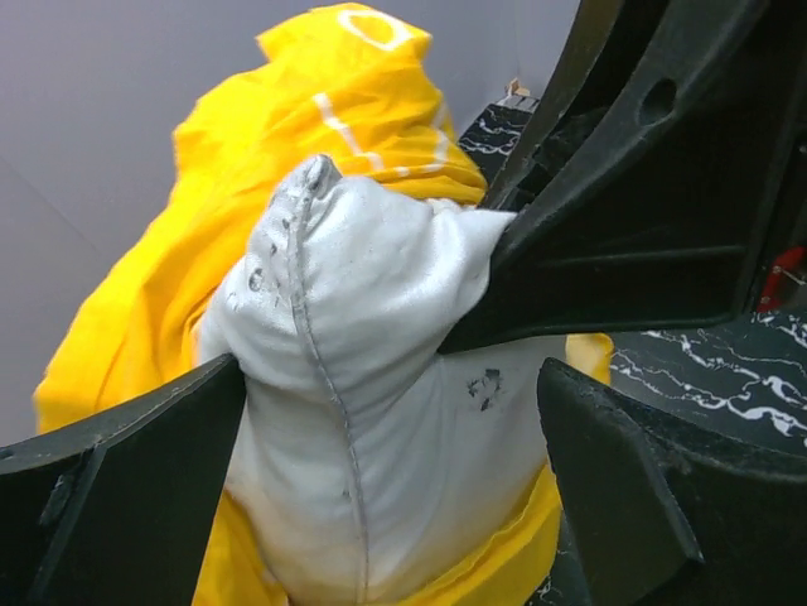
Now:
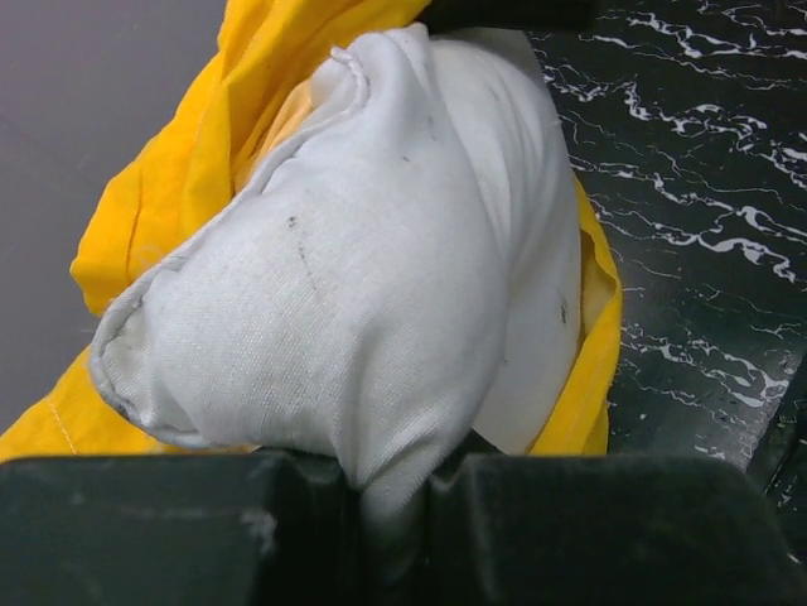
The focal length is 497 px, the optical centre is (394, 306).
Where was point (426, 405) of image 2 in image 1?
moved
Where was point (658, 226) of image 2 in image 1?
[688, 387]
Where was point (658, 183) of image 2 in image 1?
[686, 345]
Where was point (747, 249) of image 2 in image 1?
[776, 419]
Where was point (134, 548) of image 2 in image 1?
on the gripper
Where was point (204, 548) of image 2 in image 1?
on the gripper
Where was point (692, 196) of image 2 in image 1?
[719, 361]
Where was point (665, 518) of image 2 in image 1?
on the gripper
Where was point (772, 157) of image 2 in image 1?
[792, 331]
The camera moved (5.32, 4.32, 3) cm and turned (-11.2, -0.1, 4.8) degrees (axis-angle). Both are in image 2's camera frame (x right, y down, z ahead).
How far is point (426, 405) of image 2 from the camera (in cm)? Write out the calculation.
In image 1: it moved, so can't triangulate
Estimated depth ≈ 7.2 cm
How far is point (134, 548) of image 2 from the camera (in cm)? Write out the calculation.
In image 1: it moves with the camera, so can't triangulate
Estimated depth ≈ 3.0 cm
